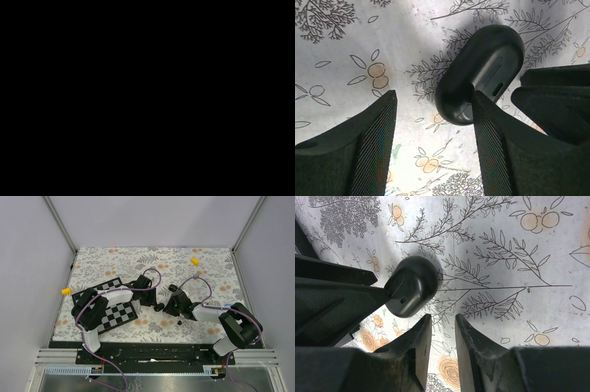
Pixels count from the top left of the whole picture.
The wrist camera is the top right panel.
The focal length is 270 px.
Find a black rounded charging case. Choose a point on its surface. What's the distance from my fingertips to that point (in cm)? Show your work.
Where the fingertips would meet: pixel (435, 93), depth ≈ 14.9 cm
Black rounded charging case: pixel (482, 63), depth ≈ 15.1 cm
Ahead = object depth − fingertip depth = 15.1 − 14.9 = 0.2 cm
Right of the fingertips ≈ 2.7 cm
Down from the fingertips ≈ -1.7 cm
Distance = √(ahead² + right² + down²) = √(0.2² + 2.7² + (-1.7)²) = 3.2 cm
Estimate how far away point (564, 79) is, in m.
0.18
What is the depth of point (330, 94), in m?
0.14
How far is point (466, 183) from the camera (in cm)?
22.4
